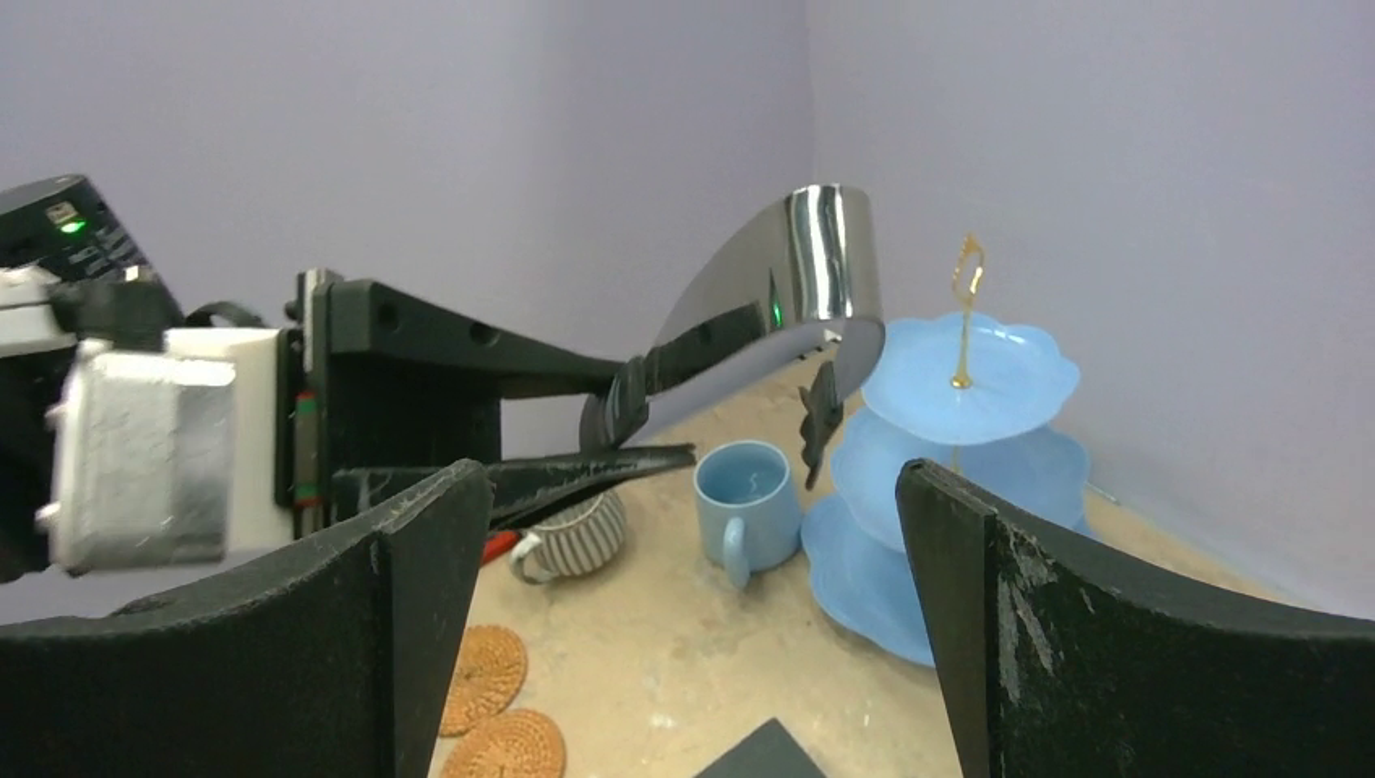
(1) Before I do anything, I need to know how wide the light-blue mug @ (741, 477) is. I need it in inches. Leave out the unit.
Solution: 3.7
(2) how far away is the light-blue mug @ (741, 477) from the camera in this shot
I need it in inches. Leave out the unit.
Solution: 27.8
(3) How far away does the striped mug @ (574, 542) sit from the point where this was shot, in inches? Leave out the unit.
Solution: 26.0
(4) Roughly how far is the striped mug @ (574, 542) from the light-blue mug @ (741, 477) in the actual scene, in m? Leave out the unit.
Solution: 0.175
